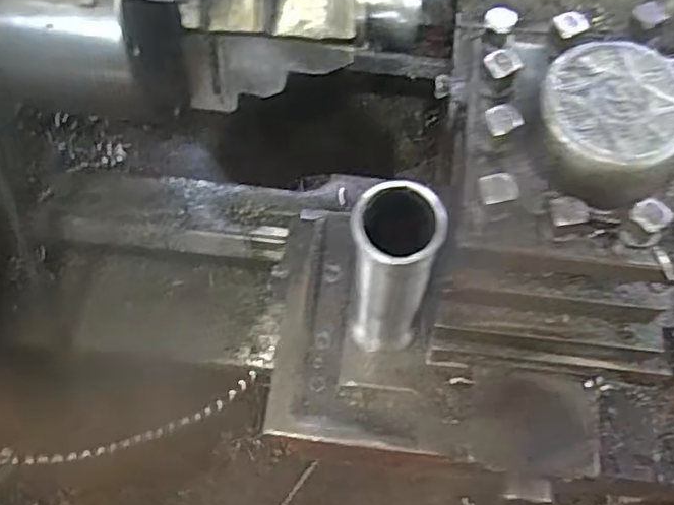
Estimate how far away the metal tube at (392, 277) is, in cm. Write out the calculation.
Opposite edges: (398, 180), (398, 351)
Physical size ≈ 11.7 cm
Size in the image = 351 - 180 = 171 px
Focal length ≈ 650 px
Distance from the camera = focal length · physical size / size in the image = 650 · 11.7 / 171 = 44.5 cm
